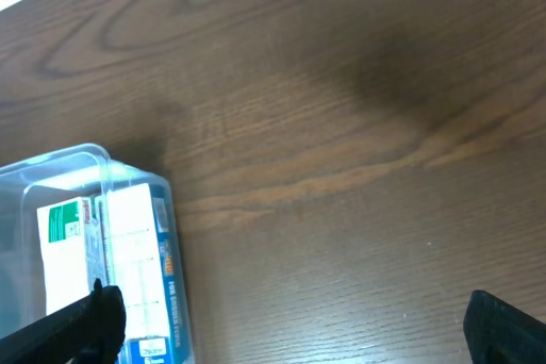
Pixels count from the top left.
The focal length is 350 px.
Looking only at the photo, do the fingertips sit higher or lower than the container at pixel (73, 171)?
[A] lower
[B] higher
A
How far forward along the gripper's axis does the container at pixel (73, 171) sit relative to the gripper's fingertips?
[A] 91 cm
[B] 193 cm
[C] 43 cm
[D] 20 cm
D
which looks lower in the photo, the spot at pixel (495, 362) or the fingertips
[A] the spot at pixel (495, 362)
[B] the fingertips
A
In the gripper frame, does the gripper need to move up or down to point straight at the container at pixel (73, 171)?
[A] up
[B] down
B
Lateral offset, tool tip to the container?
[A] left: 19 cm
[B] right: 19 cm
A
